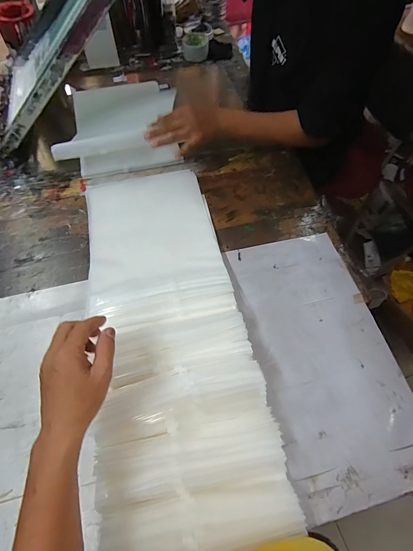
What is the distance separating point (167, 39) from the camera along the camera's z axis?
1040 mm

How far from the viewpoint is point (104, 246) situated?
0.616 meters

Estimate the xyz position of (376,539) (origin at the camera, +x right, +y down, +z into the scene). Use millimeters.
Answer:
(617, 958, 1116)

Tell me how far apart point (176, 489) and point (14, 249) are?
0.557 metres

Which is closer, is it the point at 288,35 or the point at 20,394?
the point at 20,394

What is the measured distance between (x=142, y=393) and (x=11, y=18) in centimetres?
107.2

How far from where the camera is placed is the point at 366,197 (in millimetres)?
1004

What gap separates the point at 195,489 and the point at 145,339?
0.693ft

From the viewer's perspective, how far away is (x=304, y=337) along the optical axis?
550mm

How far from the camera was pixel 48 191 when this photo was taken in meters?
0.736

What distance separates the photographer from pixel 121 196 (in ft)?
2.333

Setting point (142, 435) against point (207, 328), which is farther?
point (207, 328)

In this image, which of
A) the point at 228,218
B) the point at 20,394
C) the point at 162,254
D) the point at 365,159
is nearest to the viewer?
the point at 20,394

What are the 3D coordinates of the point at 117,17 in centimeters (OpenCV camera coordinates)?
(-28.7, -83.2, 99.4)

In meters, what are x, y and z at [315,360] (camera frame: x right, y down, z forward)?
(0.187, 0.147, 0.531)

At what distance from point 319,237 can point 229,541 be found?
543 mm

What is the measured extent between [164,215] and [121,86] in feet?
1.819

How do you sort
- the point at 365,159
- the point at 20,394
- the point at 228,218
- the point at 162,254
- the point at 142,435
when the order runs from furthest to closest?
1. the point at 365,159
2. the point at 228,218
3. the point at 162,254
4. the point at 20,394
5. the point at 142,435

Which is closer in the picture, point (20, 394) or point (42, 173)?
point (20, 394)

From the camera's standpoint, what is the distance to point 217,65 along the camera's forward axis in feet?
3.462

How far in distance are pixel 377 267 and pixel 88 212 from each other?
4.509ft

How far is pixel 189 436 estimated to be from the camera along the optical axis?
419 millimetres

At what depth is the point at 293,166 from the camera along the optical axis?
785 mm
